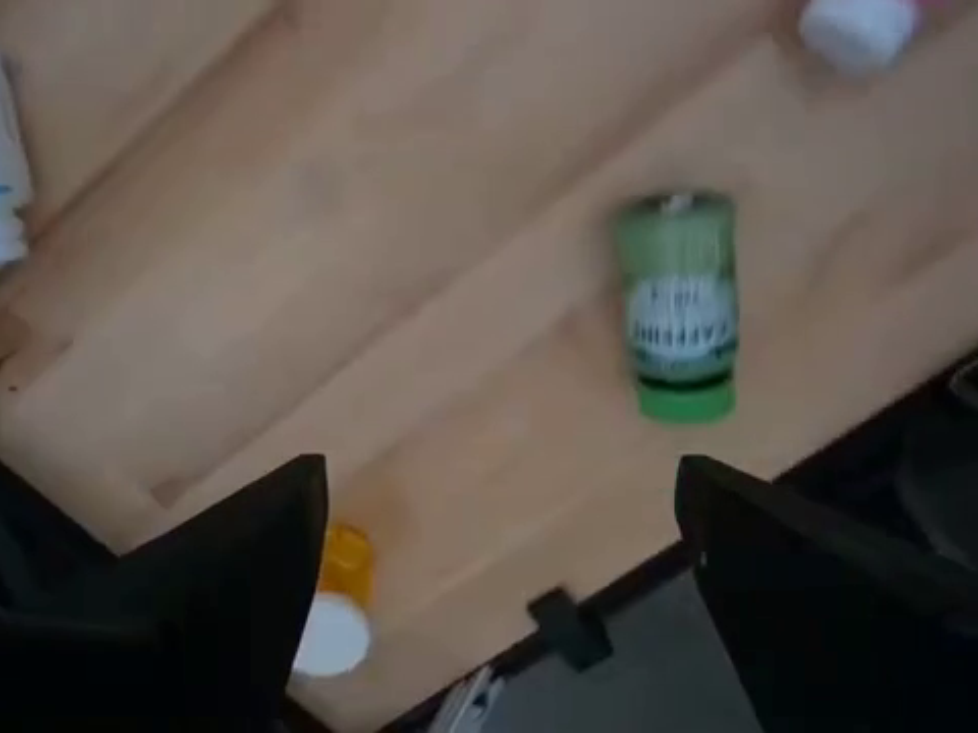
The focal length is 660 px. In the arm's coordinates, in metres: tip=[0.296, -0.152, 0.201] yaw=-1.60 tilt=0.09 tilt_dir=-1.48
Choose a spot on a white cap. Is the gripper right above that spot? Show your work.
White cap: pixel (856, 31)
Going straight down, the gripper lands at: (431, 264)
Offset right in the picture ≈ 0.157 m
Offset up in the picture ≈ 0.094 m
Picture right, in the arm's axes = (cos(yaw), sin(yaw)) = (cos(-1.60), sin(-1.60)) = (-0.029, -1.000)
Picture up, in the arm's axes = (-sin(yaw), cos(yaw)) = (1.000, -0.029)
Move = offset right × picture right + offset up × picture up = 0.157 × (-0.029, -1.000) + 0.094 × (1.000, -0.029) = (0.089, -0.160) m
Goal = tip + move = (0.296, -0.152) + (0.089, -0.160) = (0.385, -0.312) m
Length of the move = √(0.089² + (-0.160)²) = 0.183 m
Lined up (within 0.02 m)? 0.183 ≥ 0.02, so no
